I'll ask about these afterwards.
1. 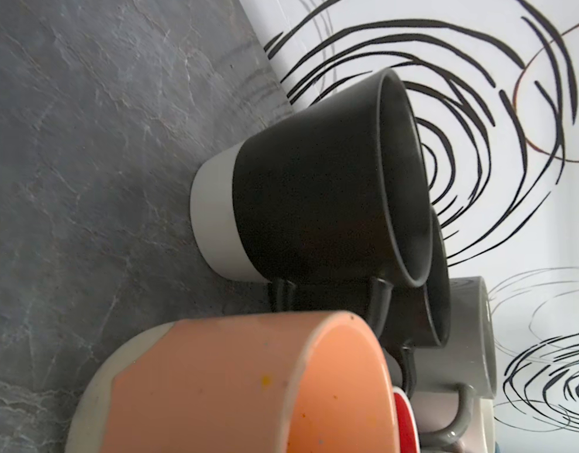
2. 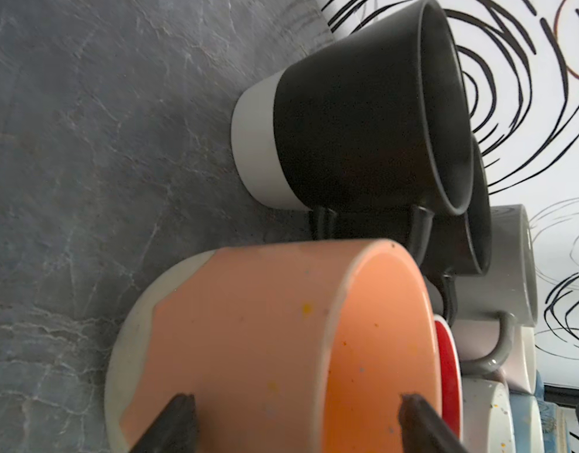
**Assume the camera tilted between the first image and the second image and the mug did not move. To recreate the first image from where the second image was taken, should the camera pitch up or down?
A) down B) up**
B)

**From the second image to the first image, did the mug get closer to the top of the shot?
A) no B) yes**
A)

